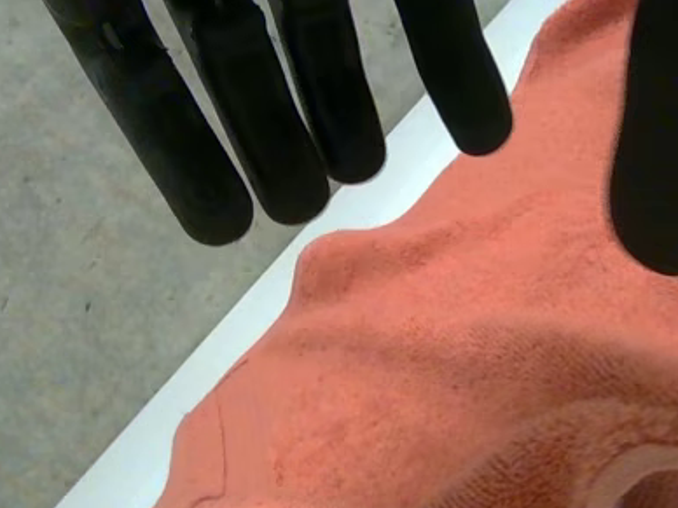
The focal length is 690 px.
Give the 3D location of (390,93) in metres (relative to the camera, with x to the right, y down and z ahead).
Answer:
(0.058, -0.178, 0.758)

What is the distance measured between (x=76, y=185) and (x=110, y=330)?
0.443ft

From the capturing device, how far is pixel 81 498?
60.5cm

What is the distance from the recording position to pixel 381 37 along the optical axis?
0.742m

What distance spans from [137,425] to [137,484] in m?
0.094

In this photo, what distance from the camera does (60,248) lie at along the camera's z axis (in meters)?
0.631

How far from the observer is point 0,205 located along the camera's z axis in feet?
2.009

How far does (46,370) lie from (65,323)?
0.044m

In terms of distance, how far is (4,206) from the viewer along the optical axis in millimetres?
613

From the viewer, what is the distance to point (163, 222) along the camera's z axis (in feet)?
2.172

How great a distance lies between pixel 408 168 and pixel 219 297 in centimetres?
22.3

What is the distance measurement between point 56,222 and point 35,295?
0.067 metres

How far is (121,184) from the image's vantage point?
647 millimetres

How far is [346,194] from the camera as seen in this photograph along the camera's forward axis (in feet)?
2.337

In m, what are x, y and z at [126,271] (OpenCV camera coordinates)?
(-0.194, 0.016, 0.653)

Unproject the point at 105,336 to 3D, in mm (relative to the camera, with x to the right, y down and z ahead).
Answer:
(-212, 75, 648)

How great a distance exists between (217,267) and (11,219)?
18.2 cm

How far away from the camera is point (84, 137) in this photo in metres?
0.634
